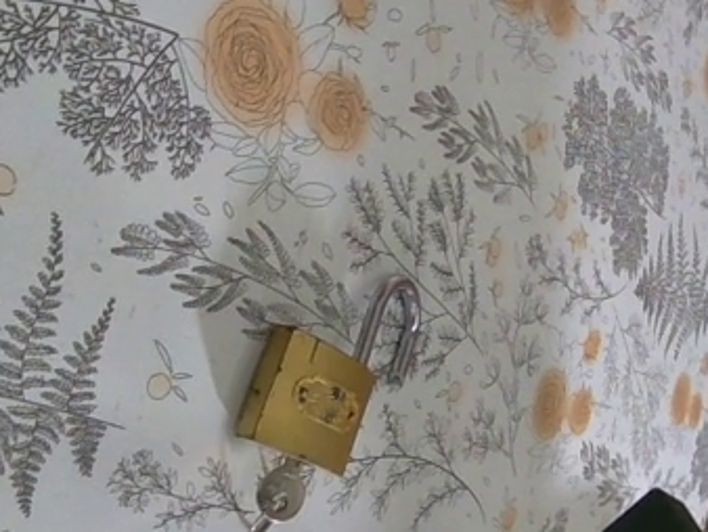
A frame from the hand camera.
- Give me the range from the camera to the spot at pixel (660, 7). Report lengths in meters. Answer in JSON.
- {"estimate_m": 0.510}
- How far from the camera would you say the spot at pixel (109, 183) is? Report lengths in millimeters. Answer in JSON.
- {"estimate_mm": 224}
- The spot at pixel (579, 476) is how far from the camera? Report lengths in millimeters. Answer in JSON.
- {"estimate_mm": 470}
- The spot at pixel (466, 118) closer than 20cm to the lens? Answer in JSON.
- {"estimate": false}
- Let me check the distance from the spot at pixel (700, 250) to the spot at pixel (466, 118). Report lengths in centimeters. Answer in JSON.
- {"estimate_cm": 33.4}
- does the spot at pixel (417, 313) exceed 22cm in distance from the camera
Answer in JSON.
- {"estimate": true}
